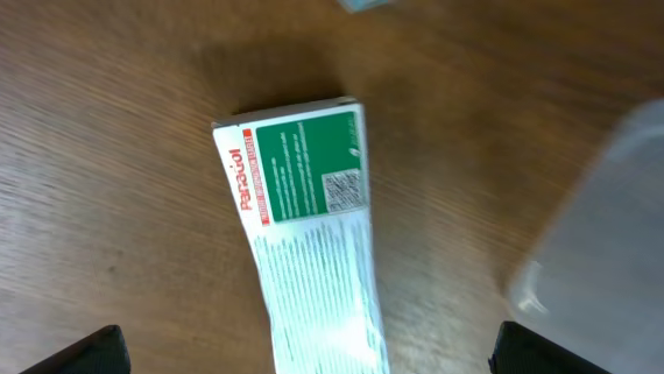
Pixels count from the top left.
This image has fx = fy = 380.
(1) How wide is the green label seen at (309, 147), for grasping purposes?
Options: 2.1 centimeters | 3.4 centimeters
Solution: 3.4 centimeters
